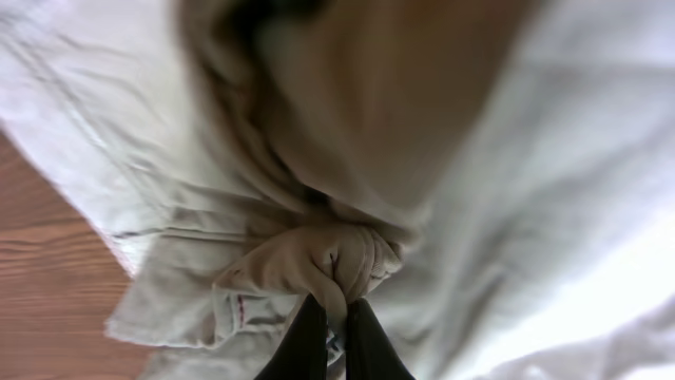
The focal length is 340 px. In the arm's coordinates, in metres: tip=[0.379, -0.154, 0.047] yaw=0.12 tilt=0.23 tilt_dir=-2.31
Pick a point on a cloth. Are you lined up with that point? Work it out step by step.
Cloth: at (571, 91)
Where the gripper would land: (354, 231)
Error right in the picture ≈ 0.051 m
Error up in the picture ≈ 0.056 m
Picture right, in the arm's axes = (cos(yaw), sin(yaw)) = (cos(0.12), sin(0.12)) = (0.993, 0.120)
Picture up, in the arm's axes = (-sin(yaw), cos(yaw)) = (-0.120, 0.993)
Move = error right × picture right + error up × picture up = 0.051 × (0.993, 0.120) + 0.056 × (-0.120, 0.993) = (0.044, 0.062) m
Target = tip + move = (0.379, -0.154) + (0.044, 0.062) = (0.423, -0.092) m
Length of the move = √(0.044² + 0.062²) = 0.076 m
Lined up (within 0.02 m)? 0.076 ≥ 0.02, so no
